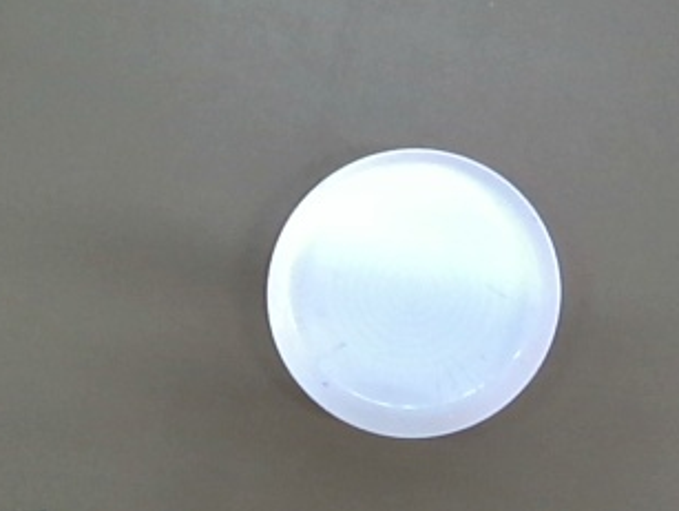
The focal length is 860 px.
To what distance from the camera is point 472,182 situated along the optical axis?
0.533 metres

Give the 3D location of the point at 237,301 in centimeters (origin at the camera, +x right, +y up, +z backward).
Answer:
(-6.5, -3.0, -55.7)

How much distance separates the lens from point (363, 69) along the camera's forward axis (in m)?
0.535

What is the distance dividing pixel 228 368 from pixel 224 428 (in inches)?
1.58

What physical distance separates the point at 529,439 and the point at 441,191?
176 millimetres

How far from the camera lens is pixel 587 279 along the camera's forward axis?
0.552 m

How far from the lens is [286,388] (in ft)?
1.849

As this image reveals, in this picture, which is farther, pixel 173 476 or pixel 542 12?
pixel 173 476

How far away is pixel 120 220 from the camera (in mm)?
550

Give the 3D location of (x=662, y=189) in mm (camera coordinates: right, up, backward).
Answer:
(208, 43, -543)

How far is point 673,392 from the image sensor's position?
0.561 m

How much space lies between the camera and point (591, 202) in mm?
545

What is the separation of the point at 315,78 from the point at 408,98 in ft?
0.196

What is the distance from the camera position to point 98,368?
1.848 ft

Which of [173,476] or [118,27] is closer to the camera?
[118,27]

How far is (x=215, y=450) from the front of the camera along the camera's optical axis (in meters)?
0.570

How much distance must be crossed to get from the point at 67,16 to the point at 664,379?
0.449m

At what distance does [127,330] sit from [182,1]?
0.698 feet

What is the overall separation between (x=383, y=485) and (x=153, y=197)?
0.791ft

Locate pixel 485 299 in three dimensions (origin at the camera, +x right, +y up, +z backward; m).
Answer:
(0.093, -0.028, -0.546)
